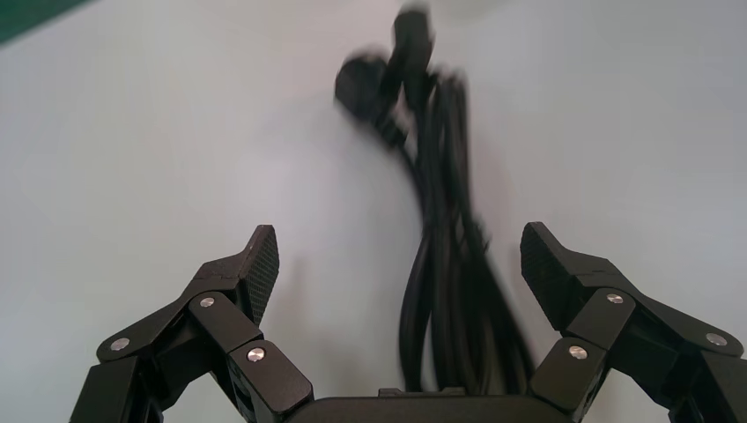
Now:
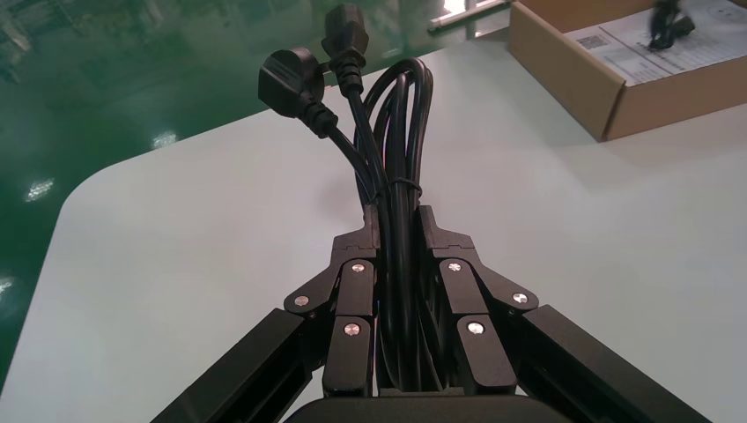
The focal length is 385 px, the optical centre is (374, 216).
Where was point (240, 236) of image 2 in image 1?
[78, 152]
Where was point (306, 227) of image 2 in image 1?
[154, 126]
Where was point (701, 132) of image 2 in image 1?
out of view
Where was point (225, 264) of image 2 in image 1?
[63, 186]
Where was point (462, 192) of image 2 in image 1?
[323, 52]
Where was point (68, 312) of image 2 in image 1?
out of view
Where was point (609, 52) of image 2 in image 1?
out of view
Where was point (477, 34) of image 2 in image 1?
out of view
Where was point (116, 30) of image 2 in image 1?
out of view
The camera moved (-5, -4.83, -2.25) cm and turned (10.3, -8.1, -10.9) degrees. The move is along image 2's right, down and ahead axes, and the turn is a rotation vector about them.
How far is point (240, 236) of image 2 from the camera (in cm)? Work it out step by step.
Match in image 1: (78, 152)
Lens distortion: small
With the camera's turn undone = (78, 152) rotated by (-10.3, 8.1, 10.9) degrees = (171, 180)
Parallax in x = 171 - 240 = -69 px
Pixels from centre = 171 - 374 = -203 px
Depth = (focal length * move right - pixels from centre * move ahead) / parallax = (385 * (-5) - (-203) * (-2.25)) / (-69) = (-1925 - 456.75) / (-69) = -2381.75 / (-69) = 34.5 cm
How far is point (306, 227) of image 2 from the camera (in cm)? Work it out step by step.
Match in image 1: (154, 126)
Lens distortion: small
With the camera's turn undone = (154, 126) rotated by (-10.3, 8.1, 10.9) degrees = (239, 169)
Parallax in x = 239 - 306 = -67 px
Pixels from centre = 239 - 374 = -135 px
Depth = (focal length * move right - pixels from centre * move ahead) / parallax = (385 * (-5) - (-135) * (-2.25)) / (-67) = (-1925 - 303.75) / (-67) = -2228.75 / (-67) = 33.3 cm
